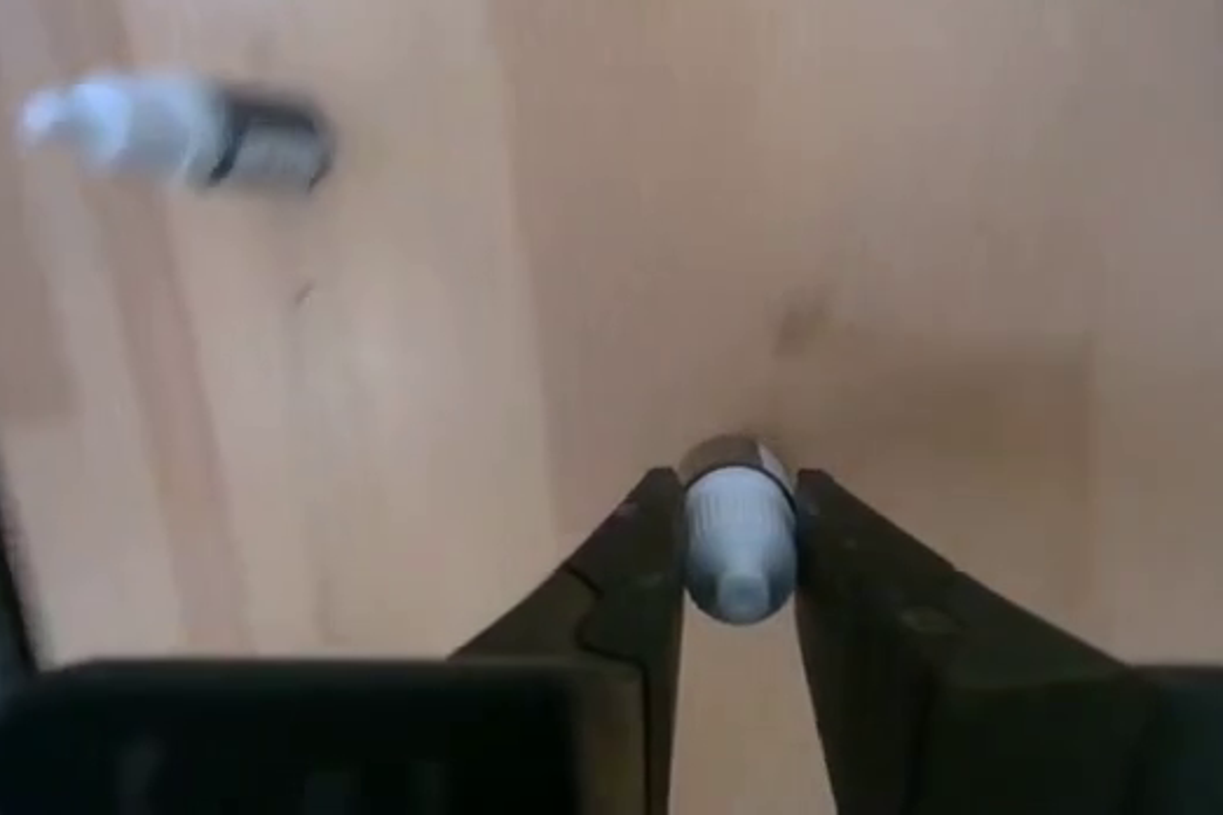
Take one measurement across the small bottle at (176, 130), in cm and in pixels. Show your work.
Actual size ≈ 1.9 cm
Opposite edges: (168, 179), (186, 75)
Apparent size = √((186 − 168)² + (179 − 75)²) = 106 px
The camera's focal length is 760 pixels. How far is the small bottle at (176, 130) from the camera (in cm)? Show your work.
Distance = focal length × actual size ÷ apparent size = 760 × 1.9 ÷ 106 = 13.6 cm
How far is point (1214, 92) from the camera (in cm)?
10.4
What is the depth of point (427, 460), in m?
0.17
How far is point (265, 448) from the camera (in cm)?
19.0
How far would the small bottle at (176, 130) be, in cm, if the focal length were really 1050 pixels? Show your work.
Distance = focal length × actual size ÷ apparent size = 1050 × 1.9 ÷ 106 = 18.8 cm
